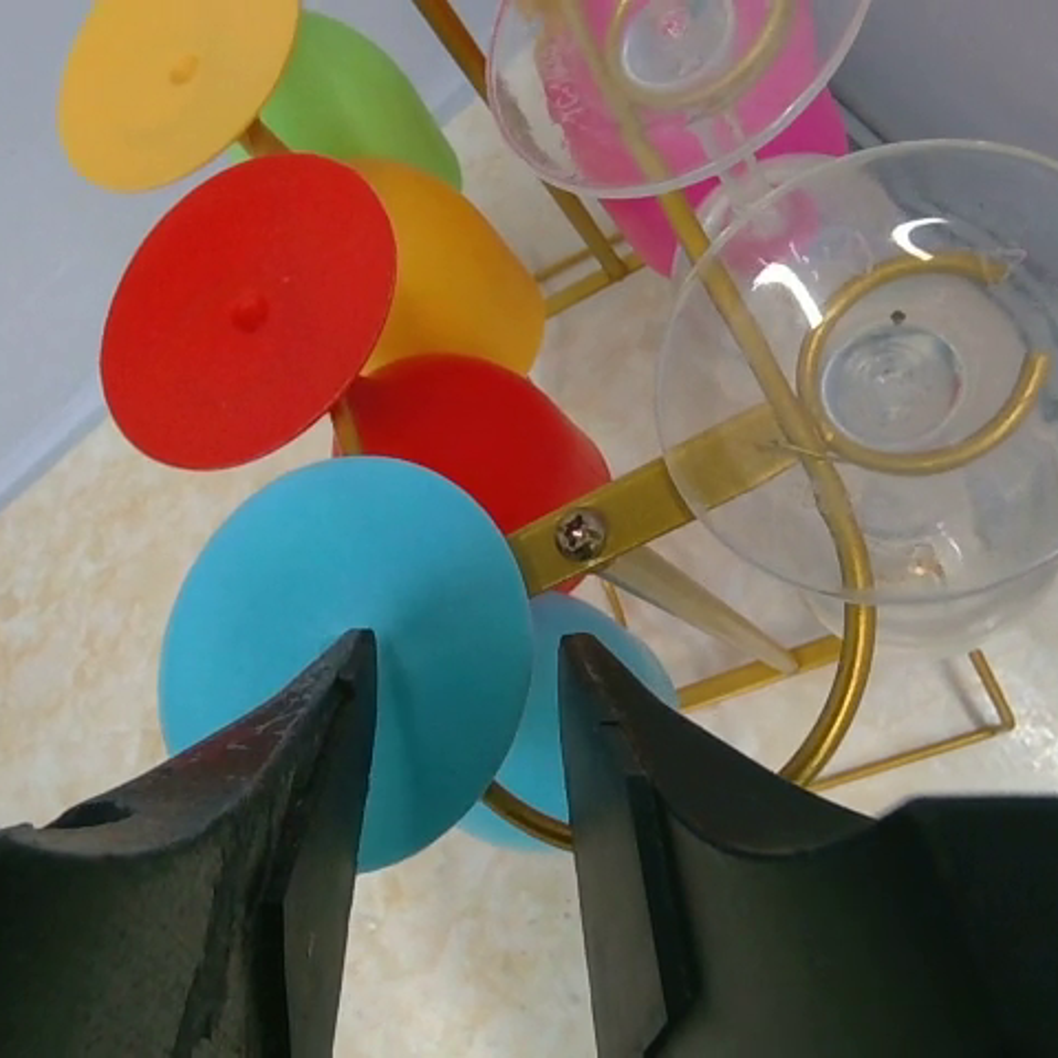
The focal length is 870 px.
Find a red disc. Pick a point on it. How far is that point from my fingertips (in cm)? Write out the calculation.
Where the fingertips would meet: at (469, 653), depth ≈ 14.9 cm
Red disc: at (250, 309), depth ≈ 18.3 cm
Forward = object depth − fingertip depth = 18.3 − 14.9 = 3.4 cm
Right of the fingertips ≈ -4.8 cm
Down from the fingertips ≈ -6.8 cm
Straight-line distance = √(forward² + right² + down²) = √(3.4² + (-4.8)² + (-6.8)²) = 9.0 cm
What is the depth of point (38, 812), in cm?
62.0
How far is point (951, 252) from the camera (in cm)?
12.6
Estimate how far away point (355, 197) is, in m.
0.18
